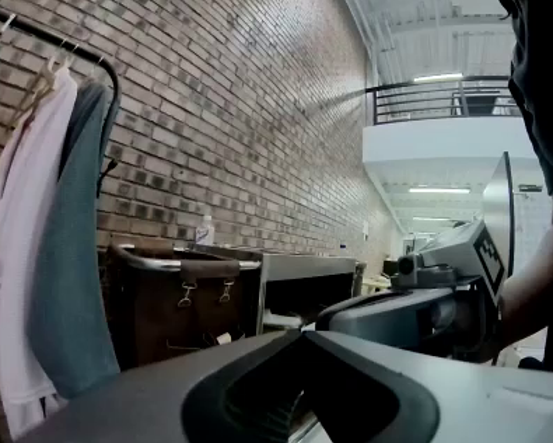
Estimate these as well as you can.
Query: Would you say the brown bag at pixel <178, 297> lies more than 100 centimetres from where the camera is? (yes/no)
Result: No.
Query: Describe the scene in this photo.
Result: A tall indoor space has a brick wall running along one side, with clothes hanging from a dark rail at the left and a brown hamper-like bag on a metal frame beside it. Black gripper parts and a grey surface fill the foreground, with some equipment and part of a person's arm at the right. In the background, a white balcony with a dark railing sits below a white ceiling with strip lights.
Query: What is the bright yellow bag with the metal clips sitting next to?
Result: The bag with the metal clips is brown, not yellow, and it is next to the hanging clothes.
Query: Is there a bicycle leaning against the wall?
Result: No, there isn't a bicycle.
